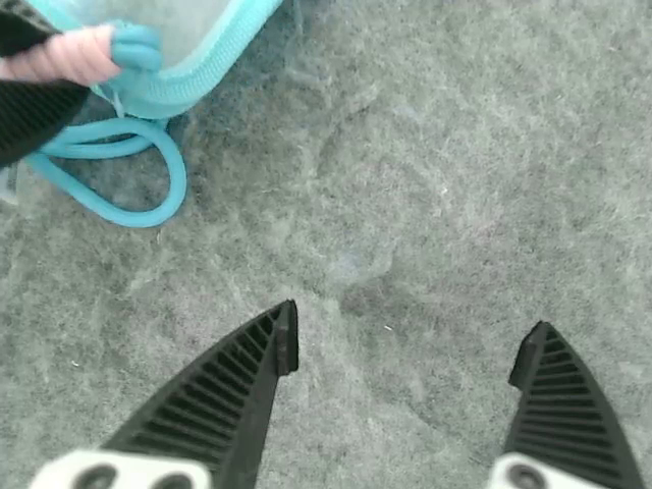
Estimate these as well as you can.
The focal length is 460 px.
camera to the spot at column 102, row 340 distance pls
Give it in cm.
17.8 centimetres.
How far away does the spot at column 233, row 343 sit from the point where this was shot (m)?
0.109 metres.
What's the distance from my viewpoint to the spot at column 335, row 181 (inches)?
7.2 inches.
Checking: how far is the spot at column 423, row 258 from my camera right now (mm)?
184 millimetres.
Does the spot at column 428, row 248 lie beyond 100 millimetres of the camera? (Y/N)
Y.
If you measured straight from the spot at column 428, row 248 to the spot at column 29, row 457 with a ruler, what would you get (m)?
0.176 metres.
